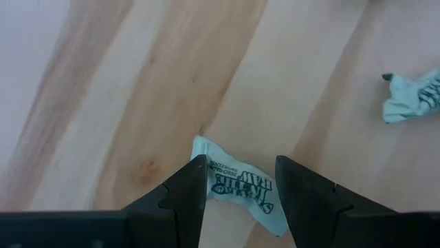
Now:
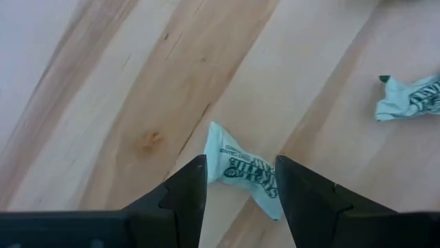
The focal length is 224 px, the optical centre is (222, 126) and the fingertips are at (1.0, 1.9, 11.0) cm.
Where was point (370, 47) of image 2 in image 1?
[367, 46]
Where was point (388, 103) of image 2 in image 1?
[395, 103]
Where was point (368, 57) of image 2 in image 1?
[366, 56]
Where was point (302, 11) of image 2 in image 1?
[292, 14]
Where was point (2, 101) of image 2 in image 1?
out of view
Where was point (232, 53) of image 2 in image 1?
[223, 67]
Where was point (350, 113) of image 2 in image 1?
[356, 117]
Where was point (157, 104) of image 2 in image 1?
[150, 131]
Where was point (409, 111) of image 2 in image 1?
[420, 110]
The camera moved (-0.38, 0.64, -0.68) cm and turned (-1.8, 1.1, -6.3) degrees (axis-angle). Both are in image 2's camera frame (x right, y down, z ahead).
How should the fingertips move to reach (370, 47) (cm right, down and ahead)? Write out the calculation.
Match in image 1: (367, 46)
Lens distortion: small
With the camera's turn undone = (367, 46) rotated by (1.8, -1.1, 6.3) degrees = (371, 55)
Parallax in y = 55 - 47 = 8 px, too small to triangulate
Depth by eye: about 11.6 cm
Right of the camera = (x - centre x) * depth / focal length = (370 - 222) * 11.6 / 224 = 7.7 cm
Down from the camera = (y - centre y) * depth / focal length = (47 - 126) * 11.6 / 224 = -4.1 cm
Offset = (right, down, depth) - fingertips = (7.7, -4.1, 11.6) - (1.0, 1.9, 11.0) = (6.7, -6.0, 0.6) cm
Between the fingers? no
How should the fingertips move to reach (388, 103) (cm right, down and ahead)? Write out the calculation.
Match in image 1: (395, 103)
Lens distortion: small
With the camera's turn undone = (395, 103) rotated by (1.8, -1.1, 6.3) degrees = (390, 115)
Parallax in y = 115 - 103 = 12 px
Pixels from centre = 115 - 126 = -11 px
Depth = (focal length * move down - pixels from centre * move ahead) / parallax = (224 * 0.64 - (-11) * (-0.68)) / 12 = (143.36 - 7.48) / 12 = 135.88 / 12 = 11.3 cm
Right of the camera = (x - centre x) * depth / focal length = (388 - 222) * 11.3 / 224 = 8.4 cm
Down from the camera = (y - centre y) * depth / focal length = (103 - 126) * 11.3 / 224 = -1.2 cm
Offset = (right, down, depth) - fingertips = (8.4, -1.2, 11.3) - (1.0, 1.9, 11.0) = (7.4, -3.1, 0.3) cm
Between the fingers? no
